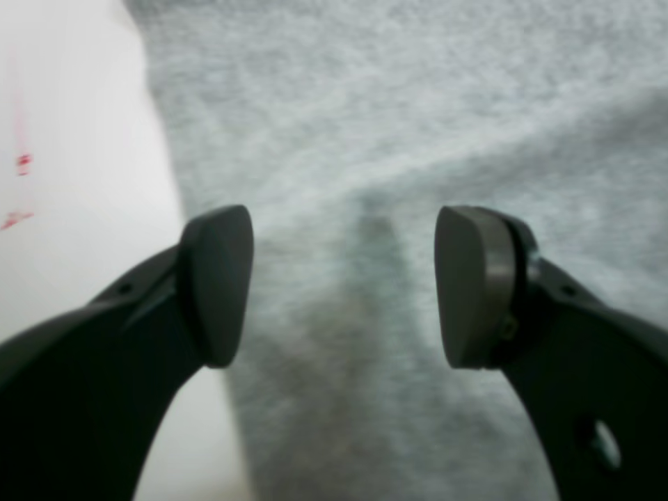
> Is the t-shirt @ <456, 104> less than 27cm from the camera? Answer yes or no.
yes
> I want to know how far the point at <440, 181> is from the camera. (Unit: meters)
Close to 0.153m.
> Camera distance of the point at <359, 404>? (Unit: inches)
5.6in from the camera.
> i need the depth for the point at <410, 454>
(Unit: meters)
The point at <410, 454> sits about 0.133m away.
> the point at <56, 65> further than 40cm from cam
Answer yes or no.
no
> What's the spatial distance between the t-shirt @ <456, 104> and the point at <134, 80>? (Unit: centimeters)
That's roughly 19.0cm.
